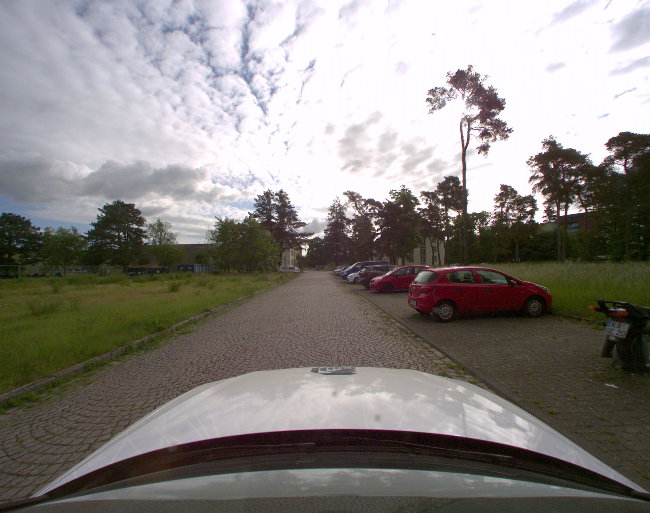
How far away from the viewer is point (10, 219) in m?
72.0

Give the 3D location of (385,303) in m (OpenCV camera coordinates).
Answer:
(2.54, 1.91, 11.27)

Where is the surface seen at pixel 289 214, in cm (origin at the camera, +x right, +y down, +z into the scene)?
(-880, -1030, 6948)

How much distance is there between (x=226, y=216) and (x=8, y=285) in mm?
28707

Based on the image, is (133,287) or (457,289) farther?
(133,287)

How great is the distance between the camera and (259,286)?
19479 millimetres

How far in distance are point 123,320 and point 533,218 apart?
258ft

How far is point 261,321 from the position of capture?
764cm

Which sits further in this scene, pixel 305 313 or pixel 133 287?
pixel 133 287

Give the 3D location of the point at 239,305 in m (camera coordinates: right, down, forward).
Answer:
(-3.58, 2.04, 11.58)

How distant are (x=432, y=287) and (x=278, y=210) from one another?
62.8 meters

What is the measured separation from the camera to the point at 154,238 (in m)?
69.0

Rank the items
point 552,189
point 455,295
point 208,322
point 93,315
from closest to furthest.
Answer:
1. point 455,295
2. point 208,322
3. point 93,315
4. point 552,189

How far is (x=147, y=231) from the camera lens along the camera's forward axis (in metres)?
69.4

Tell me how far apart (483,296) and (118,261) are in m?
78.6

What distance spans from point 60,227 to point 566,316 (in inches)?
3872

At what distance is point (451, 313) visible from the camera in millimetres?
7311

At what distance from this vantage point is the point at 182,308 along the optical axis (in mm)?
9550

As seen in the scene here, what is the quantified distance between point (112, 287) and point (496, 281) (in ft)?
88.0

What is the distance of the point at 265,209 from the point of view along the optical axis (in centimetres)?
6726

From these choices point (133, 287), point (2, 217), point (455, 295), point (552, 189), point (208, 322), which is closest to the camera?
point (455, 295)

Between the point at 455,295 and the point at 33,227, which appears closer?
the point at 455,295

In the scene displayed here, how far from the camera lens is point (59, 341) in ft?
16.4
